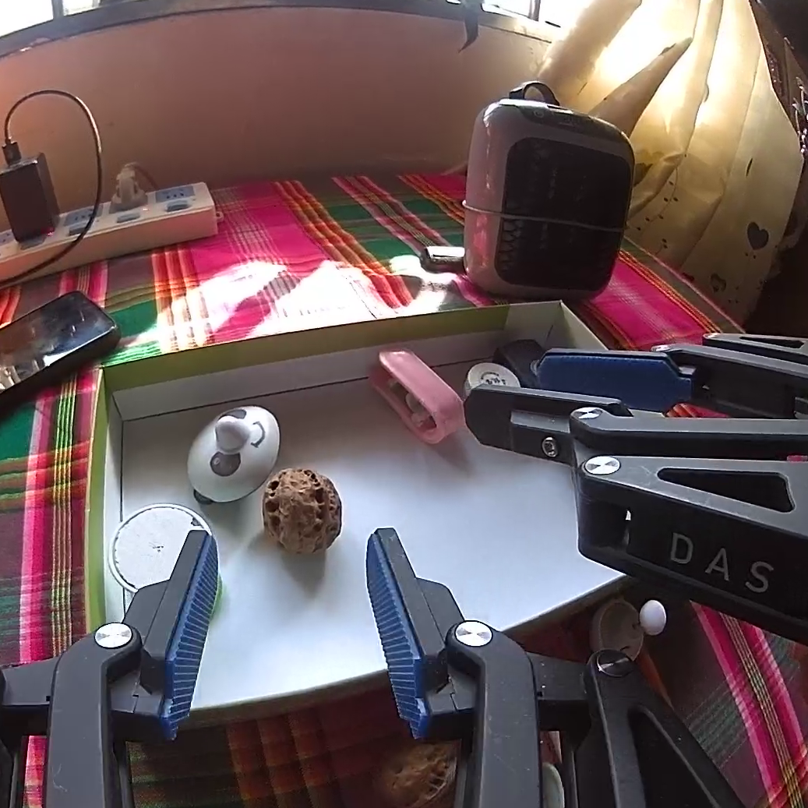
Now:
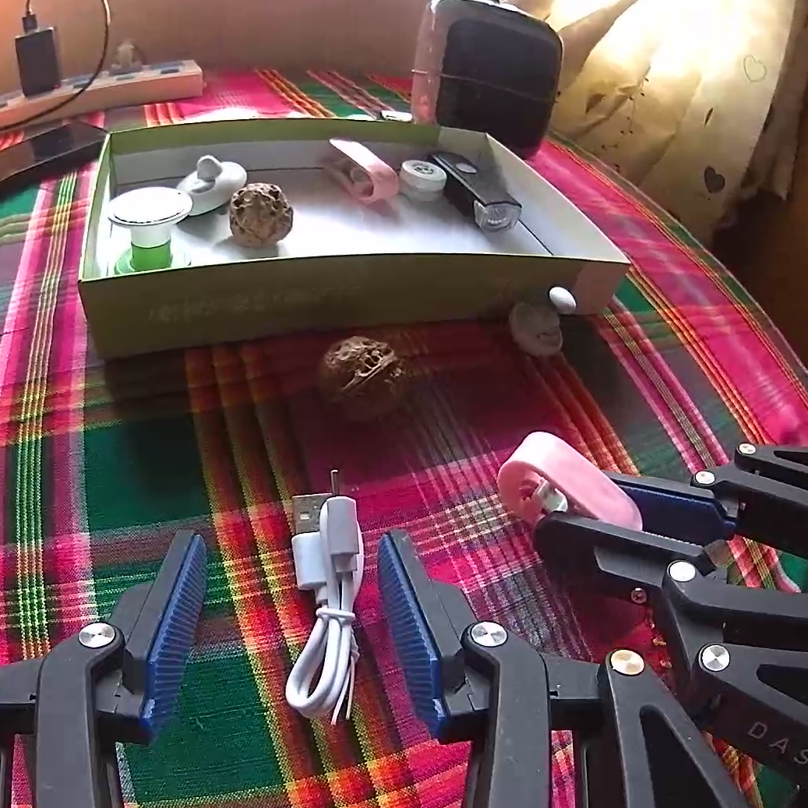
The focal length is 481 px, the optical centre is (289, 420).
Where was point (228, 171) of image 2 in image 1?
[256, 432]
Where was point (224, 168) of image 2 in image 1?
[251, 430]
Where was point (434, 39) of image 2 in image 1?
[491, 168]
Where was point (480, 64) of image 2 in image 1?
[545, 195]
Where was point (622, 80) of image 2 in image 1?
[667, 149]
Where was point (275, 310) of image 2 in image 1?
[327, 699]
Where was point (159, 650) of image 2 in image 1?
on the gripper
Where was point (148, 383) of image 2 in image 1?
[191, 762]
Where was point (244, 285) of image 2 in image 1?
[289, 701]
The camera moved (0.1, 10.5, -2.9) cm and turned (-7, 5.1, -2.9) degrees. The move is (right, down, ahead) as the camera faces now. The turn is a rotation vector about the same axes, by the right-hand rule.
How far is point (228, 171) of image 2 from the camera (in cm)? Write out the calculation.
Match in image 1: (256, 432)
Lens distortion: too large to triangulate
Depth ≈ 21.2 cm
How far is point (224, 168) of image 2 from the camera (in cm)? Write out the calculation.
Match in image 1: (251, 430)
Lens distortion: too large to triangulate
Depth ≈ 21.3 cm
